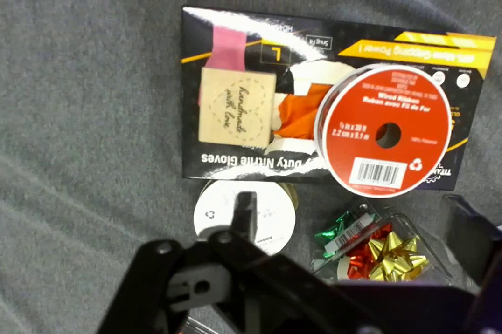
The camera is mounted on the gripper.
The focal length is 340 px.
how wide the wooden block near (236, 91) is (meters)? around 0.050 m
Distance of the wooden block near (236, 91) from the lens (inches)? around 9.4 in
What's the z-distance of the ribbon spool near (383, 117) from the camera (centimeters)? around 24.7 cm
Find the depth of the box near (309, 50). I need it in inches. around 10.1 in
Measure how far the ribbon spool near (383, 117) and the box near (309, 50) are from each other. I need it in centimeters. around 7.4 cm
